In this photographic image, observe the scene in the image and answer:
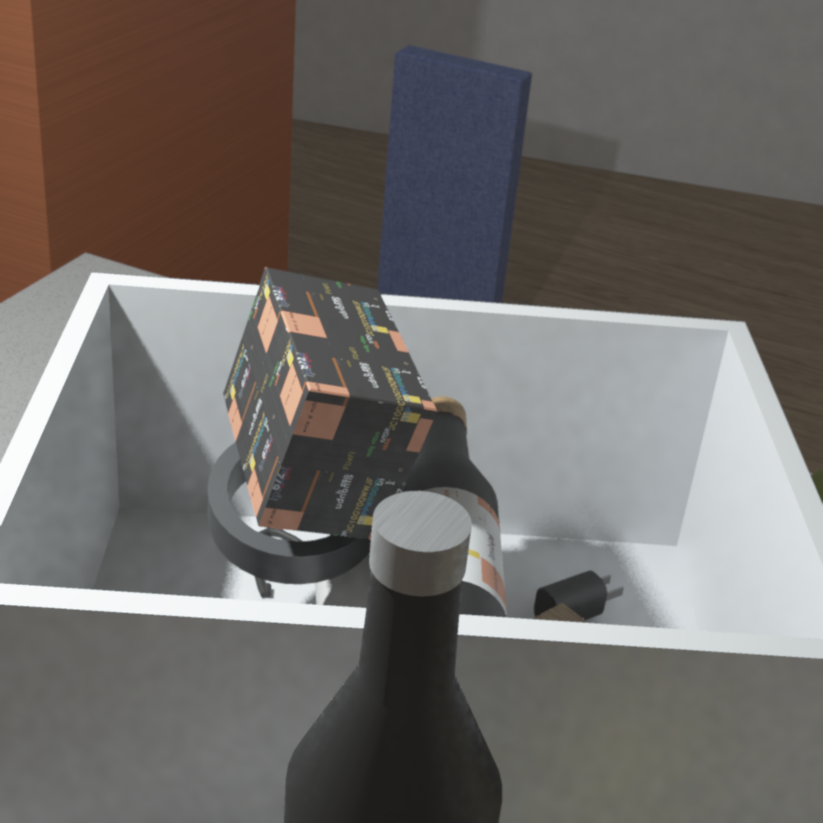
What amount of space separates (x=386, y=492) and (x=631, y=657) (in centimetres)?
16.5

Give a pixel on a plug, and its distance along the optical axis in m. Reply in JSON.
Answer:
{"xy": [577, 594], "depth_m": 0.795}

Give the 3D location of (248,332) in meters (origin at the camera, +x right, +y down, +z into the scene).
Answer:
(-0.090, -0.043, 0.719)

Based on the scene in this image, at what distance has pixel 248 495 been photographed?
867mm

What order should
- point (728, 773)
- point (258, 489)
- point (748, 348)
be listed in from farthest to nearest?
point (748, 348) > point (258, 489) > point (728, 773)

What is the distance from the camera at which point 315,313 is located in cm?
68.3

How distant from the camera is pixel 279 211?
202.0 centimetres

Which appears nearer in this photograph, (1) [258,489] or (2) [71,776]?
(2) [71,776]

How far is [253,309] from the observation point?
0.716m

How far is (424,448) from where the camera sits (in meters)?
0.751

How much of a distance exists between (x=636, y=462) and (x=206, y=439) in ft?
0.913

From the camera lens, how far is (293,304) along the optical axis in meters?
0.682

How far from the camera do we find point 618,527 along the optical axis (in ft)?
2.884

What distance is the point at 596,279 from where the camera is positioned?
335.7 cm

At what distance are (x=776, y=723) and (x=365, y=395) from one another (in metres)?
0.239

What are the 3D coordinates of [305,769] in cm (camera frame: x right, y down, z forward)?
(-3.6, 12.1, 44.3)

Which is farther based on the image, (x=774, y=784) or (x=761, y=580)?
(x=761, y=580)

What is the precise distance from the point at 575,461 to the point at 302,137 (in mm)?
3316
